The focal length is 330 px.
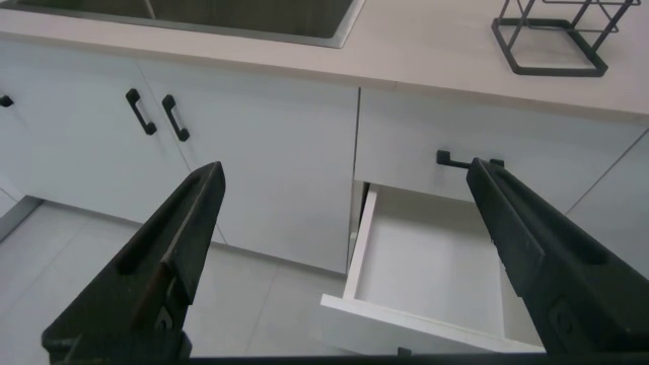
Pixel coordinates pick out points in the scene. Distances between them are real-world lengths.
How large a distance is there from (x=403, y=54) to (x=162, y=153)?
0.55 meters

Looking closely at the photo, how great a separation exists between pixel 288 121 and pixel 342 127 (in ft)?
0.31

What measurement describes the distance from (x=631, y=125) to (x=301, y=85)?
0.45m

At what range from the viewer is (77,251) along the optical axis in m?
1.14

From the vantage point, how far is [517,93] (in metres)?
0.43

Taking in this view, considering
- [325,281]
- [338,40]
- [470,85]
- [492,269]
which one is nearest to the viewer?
[470,85]

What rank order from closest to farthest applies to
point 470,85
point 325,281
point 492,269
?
point 470,85 → point 492,269 → point 325,281

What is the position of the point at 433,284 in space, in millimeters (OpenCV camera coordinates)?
(248, 207, 711)

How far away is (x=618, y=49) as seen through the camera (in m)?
0.53

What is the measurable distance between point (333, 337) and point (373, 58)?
1.606 feet

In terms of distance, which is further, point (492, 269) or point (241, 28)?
point (492, 269)

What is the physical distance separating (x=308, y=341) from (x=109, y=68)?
81.3 centimetres

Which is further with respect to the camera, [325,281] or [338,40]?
[325,281]

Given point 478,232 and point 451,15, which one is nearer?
point 451,15

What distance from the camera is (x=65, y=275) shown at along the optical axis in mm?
1097

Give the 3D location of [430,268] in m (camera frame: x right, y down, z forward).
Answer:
(0.250, 0.178, 0.734)

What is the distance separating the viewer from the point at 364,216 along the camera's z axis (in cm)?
66.5

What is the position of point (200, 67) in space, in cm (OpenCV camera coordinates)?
(-18.7, -19.2, 53.0)

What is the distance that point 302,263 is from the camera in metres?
0.98

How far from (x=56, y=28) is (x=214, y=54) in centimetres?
29.7

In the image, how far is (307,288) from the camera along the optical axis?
1033mm

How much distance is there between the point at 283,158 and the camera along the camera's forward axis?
65.5 centimetres

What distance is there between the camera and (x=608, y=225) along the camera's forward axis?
565mm
